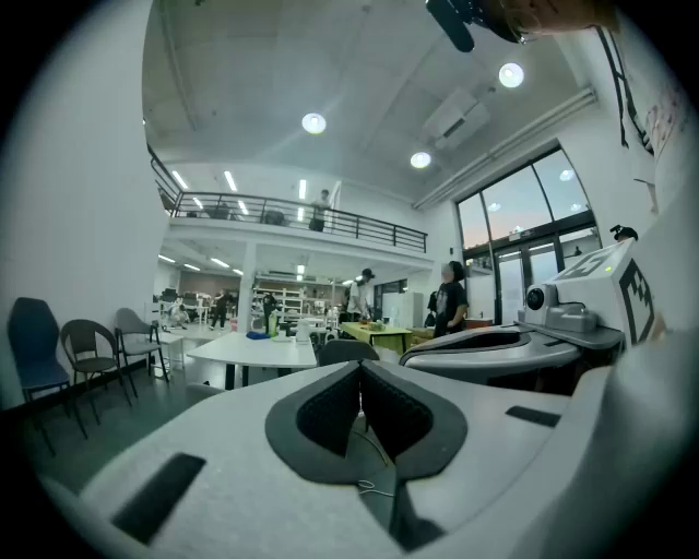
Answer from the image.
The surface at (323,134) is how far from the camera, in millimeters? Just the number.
3714
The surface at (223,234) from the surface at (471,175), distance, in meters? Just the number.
6.78
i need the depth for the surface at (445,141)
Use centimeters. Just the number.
343
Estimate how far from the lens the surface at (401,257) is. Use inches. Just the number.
192
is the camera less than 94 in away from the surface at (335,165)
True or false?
false
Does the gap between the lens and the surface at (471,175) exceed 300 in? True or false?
false
